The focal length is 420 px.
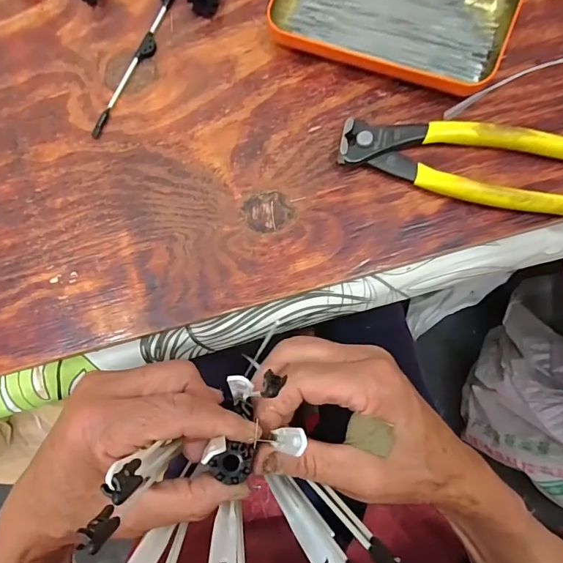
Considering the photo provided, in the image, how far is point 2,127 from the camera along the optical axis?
0.291 meters

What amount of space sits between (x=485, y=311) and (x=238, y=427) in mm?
998

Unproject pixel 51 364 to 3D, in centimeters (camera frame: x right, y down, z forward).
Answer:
(-16.7, 6.1, 27.8)

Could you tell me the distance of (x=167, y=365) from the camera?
0.212 metres

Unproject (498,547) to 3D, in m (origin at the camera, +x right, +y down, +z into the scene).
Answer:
(0.133, 0.167, 0.258)

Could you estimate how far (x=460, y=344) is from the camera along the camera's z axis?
1064 mm

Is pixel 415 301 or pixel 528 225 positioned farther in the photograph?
pixel 415 301

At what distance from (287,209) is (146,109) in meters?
0.120

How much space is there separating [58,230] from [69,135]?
0.224ft

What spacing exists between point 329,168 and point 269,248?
0.216 ft

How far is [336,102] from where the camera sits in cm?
29.8

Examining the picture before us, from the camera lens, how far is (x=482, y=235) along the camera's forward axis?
28.7 centimetres

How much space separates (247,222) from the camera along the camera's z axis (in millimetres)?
283

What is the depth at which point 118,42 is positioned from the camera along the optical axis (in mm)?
304

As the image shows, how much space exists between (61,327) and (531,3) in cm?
37.5

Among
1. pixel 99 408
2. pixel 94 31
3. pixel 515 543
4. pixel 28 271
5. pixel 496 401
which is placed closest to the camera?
pixel 99 408

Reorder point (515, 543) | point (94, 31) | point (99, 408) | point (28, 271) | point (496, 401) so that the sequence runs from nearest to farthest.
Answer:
point (99, 408)
point (515, 543)
point (28, 271)
point (94, 31)
point (496, 401)

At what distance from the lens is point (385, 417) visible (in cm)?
21.6

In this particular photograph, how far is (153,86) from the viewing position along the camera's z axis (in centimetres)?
29.8

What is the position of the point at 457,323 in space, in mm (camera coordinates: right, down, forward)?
(422, 113, 1070)

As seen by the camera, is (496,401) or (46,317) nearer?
(46,317)

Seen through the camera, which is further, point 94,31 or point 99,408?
point 94,31

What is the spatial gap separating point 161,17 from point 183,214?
5.53 inches
